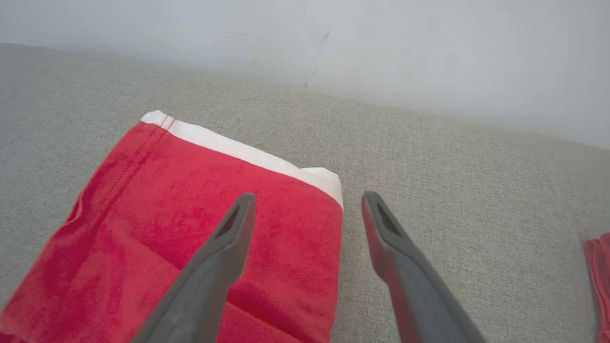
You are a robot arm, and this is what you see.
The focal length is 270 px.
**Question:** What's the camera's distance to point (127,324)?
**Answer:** 142 millimeters

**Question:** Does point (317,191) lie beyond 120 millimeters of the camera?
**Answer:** yes

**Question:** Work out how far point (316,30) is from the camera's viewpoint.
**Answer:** 413 millimeters

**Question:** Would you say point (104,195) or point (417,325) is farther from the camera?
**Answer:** point (104,195)

